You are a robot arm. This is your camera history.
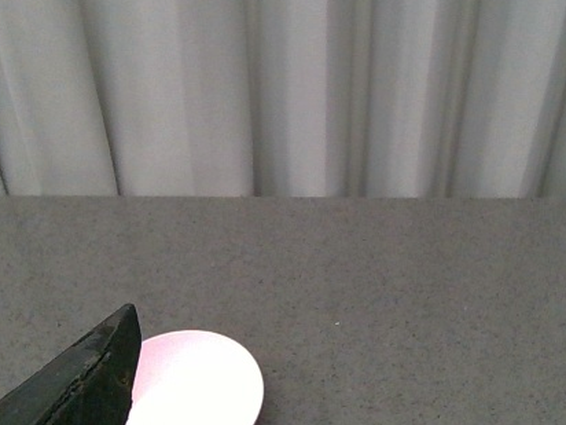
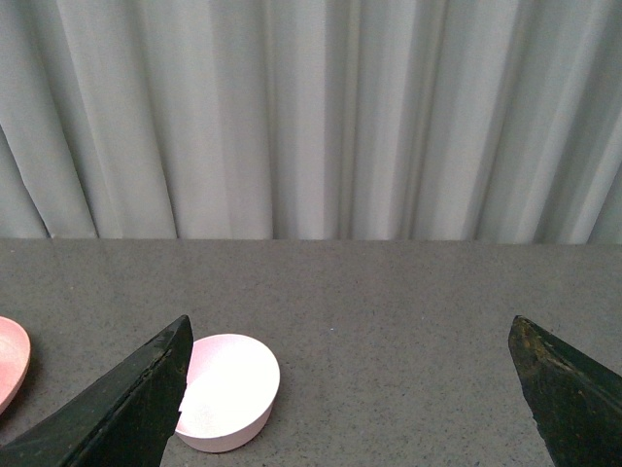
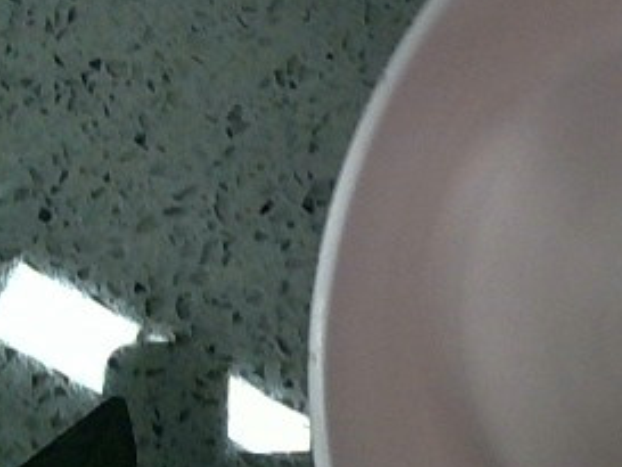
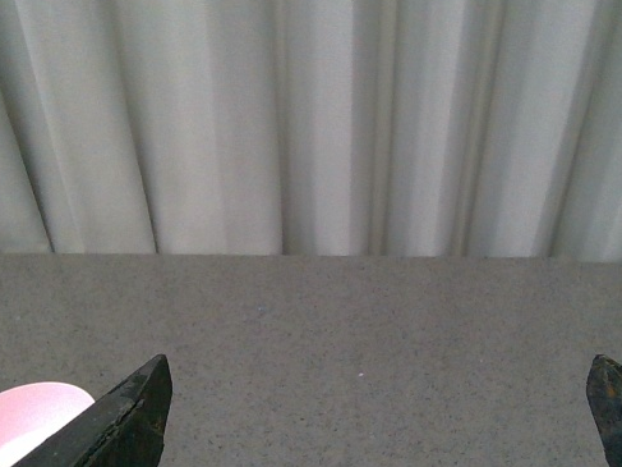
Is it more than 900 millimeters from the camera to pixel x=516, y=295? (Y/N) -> N
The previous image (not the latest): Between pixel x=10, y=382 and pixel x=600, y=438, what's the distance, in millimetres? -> 84 millimeters
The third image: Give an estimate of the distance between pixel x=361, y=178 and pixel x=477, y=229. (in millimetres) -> 50 millimeters
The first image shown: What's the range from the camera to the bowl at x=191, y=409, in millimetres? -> 440 millimeters
